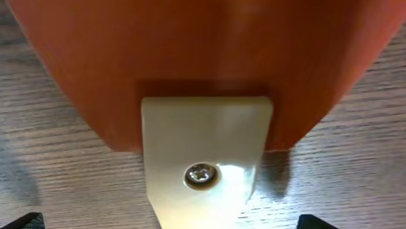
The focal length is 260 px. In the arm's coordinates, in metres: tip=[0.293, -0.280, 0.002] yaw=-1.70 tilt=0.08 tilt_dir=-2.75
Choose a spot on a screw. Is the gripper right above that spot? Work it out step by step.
Screw: at (201, 174)
Going straight down, the gripper lands at: (167, 226)
Offset right in the picture ≈ 0.011 m
Offset up in the picture ≈ 0.026 m
Picture right, in the arm's axes = (cos(yaw), sin(yaw)) = (cos(-1.70), sin(-1.70)) = (-0.129, -0.992)
Picture up, in the arm's axes = (-sin(yaw), cos(yaw)) = (0.992, -0.129)
Move = offset right × picture right + offset up × picture up = 0.011 × (-0.129, -0.992) + 0.026 × (0.992, -0.129) = (0.024, -0.014) m
Goal = tip + move = (0.293, -0.280) + (0.024, -0.014) = (0.317, -0.294) m
Distance to move = √(0.024² + (-0.014)²) = 0.028 m
Lined up (within 0.02 m)? 0.028 ≥ 0.02, so no
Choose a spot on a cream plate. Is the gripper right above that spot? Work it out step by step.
Cream plate: at (205, 204)
Going straight down, the gripper lands at: (167, 226)
Offset right in the picture ≈ 0.013 m
Offset up in the picture ≈ 0.014 m
Picture right, in the arm's axes = (cos(yaw), sin(yaw)) = (cos(-1.70), sin(-1.70)) = (-0.129, -0.992)
Picture up, in the arm's axes = (-sin(yaw), cos(yaw)) = (0.992, -0.129)
Move = offset right × picture right + offset up × picture up = 0.013 × (-0.129, -0.992) + 0.014 × (0.992, -0.129) = (0.012, -0.015) m
Goal = tip + move = (0.293, -0.280) + (0.012, -0.015) = (0.305, -0.295) m
Distance to move = √(0.012² + (-0.015)²) = 0.019 m
Lined up (within 0.02 m)? 0.019 < 0.02, so yes
